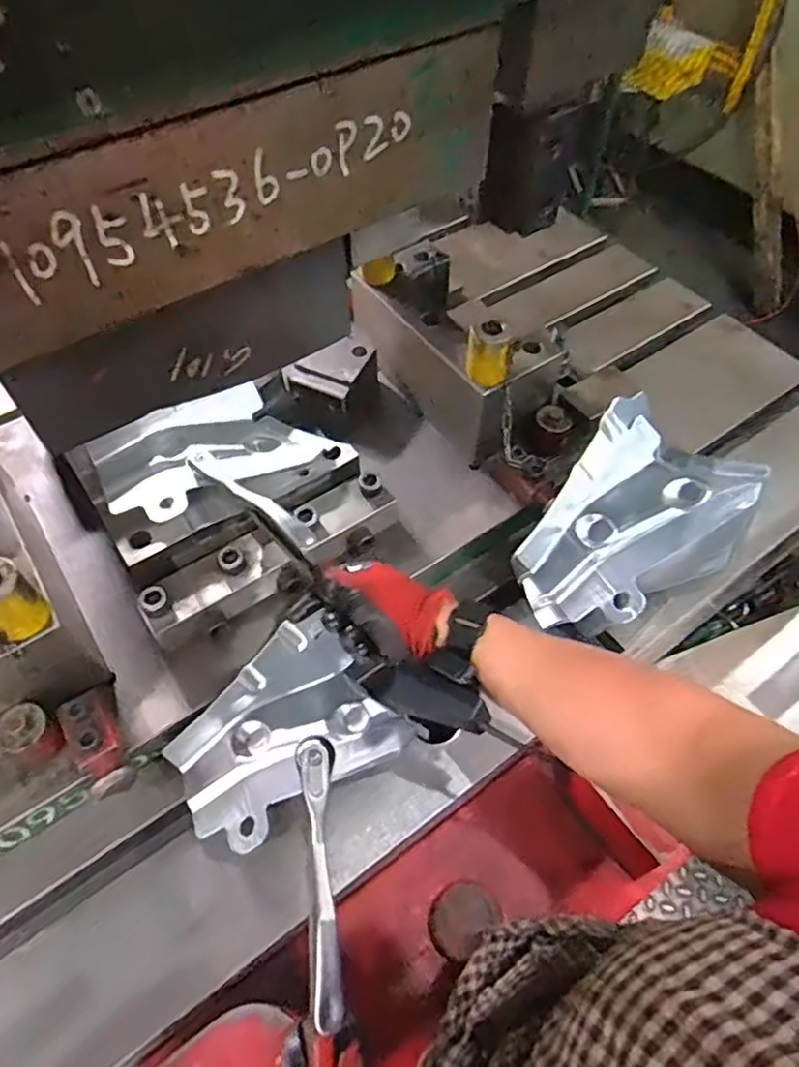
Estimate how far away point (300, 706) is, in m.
0.536
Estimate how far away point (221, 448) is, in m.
0.641
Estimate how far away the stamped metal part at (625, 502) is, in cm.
65.1
